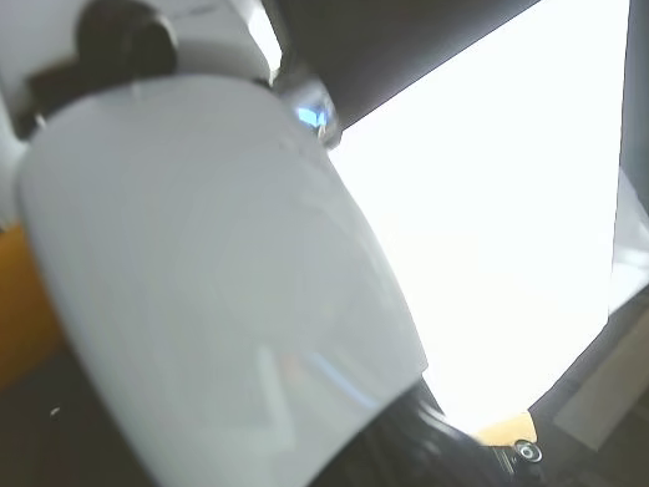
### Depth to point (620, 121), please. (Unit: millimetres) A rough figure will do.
~507 mm.

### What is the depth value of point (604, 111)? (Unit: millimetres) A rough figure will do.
~464 mm.

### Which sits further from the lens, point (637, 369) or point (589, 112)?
Point (637, 369).

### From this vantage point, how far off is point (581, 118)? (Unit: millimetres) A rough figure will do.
~453 mm.

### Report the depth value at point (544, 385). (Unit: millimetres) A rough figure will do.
~646 mm.

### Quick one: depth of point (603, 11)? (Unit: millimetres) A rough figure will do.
~398 mm.

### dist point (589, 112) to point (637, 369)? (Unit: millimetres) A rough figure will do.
~1675 mm.

